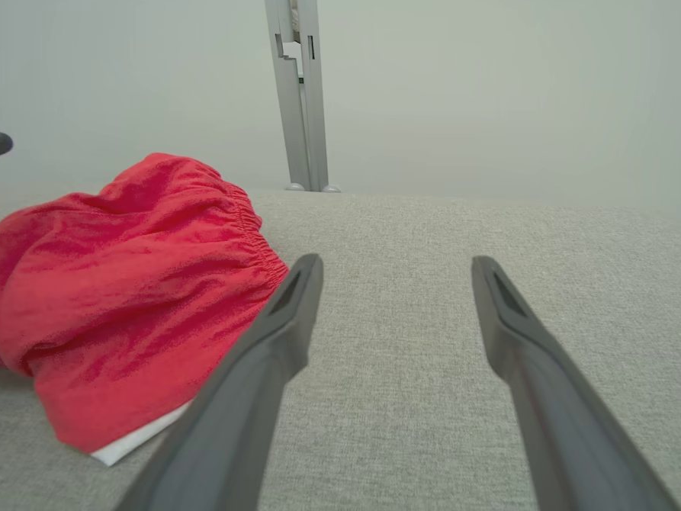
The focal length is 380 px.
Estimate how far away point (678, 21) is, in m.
0.56
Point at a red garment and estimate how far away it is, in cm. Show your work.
Pixel: (114, 287)
Opposite edges: (36, 391), (201, 163)
Apparent span = sqrt((201 - 36)^2 + (391 - 163)^2) = 281 px
Real span: about 15.1 cm
Distance from the camera = focal length * real span / apparent span = 380 * 15.1 / 281 = 20.4 cm
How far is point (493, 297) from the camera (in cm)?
8.9
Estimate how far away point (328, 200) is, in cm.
41.0
